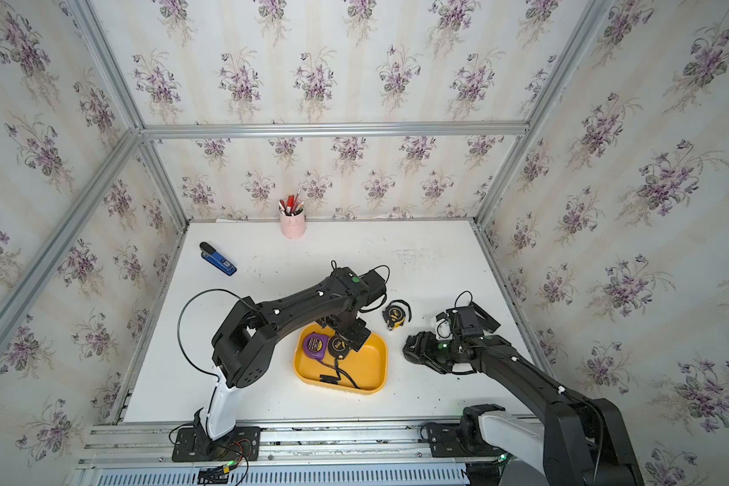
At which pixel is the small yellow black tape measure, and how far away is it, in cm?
(394, 315), 93.9 cm
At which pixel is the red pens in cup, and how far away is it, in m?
(290, 207), 1.133 m
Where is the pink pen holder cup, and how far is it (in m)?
(292, 227), 1.121 m
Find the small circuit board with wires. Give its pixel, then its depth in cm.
(213, 475), 72.8 cm
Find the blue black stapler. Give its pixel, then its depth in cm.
(209, 254), 106.8 cm
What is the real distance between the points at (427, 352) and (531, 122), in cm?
76.3
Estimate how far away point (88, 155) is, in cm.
76.8
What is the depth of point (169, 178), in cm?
109.9
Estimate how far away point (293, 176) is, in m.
1.125
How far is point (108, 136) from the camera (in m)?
0.840
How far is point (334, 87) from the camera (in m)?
0.899
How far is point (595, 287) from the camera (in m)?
0.778
